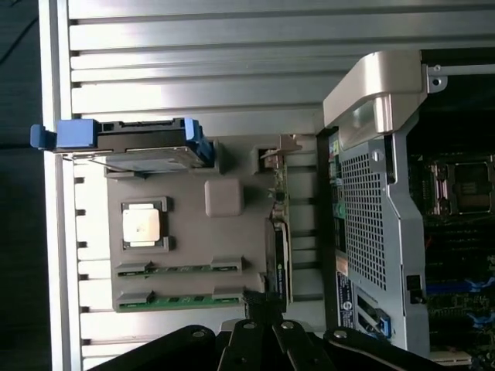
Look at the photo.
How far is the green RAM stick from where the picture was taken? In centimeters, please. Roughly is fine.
35 cm
